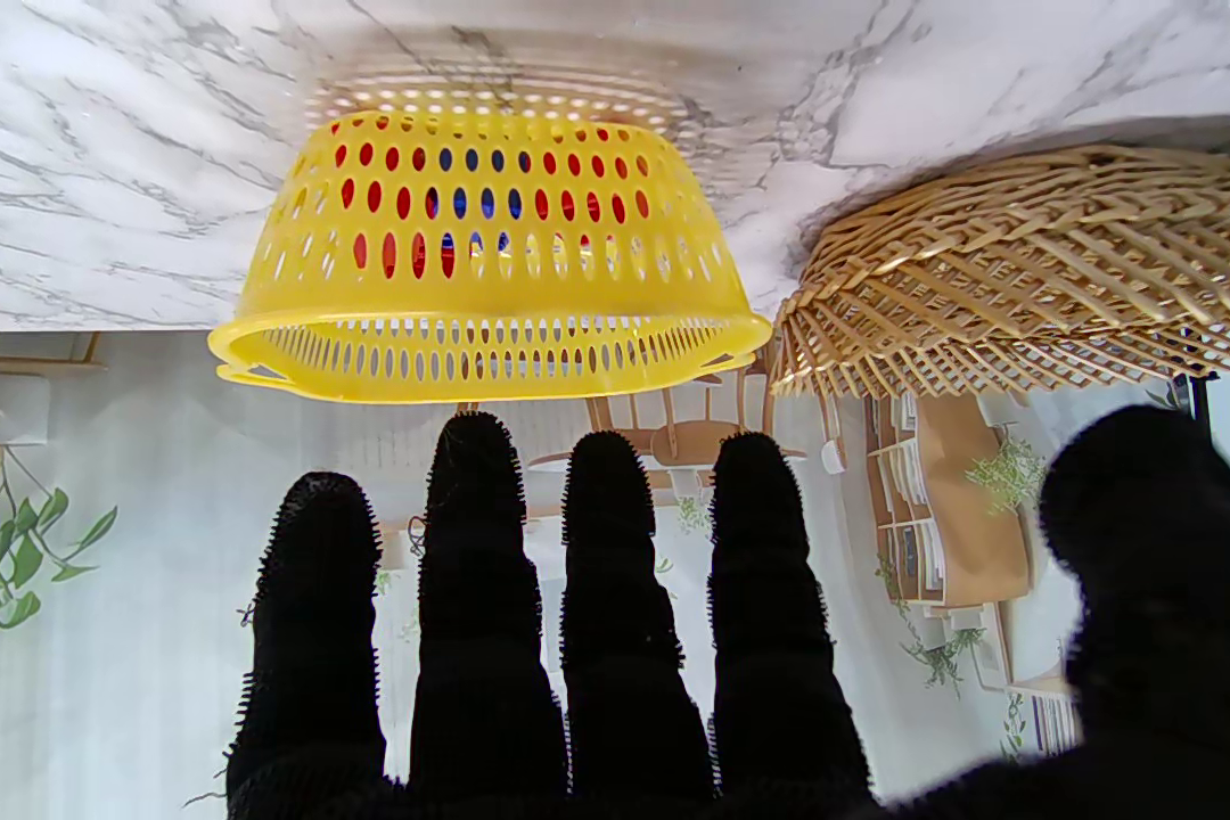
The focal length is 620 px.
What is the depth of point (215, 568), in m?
0.574
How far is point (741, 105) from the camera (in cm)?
19.1
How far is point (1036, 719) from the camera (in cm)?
97.5
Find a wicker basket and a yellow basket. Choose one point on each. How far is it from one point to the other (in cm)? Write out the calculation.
Wicker basket: at (1099, 263), depth ≈ 21.2 cm
Yellow basket: at (491, 263), depth ≈ 15.3 cm
Offset in the image plane ≈ 19.6 cm
Depth offset = 21.2 - 15.3 = 5.9 cm
Total distance = sqrt(offset in the image plane^2 + depth offset^2) = sqrt(19.6^2 + 5.9^2) = 20.5 cm
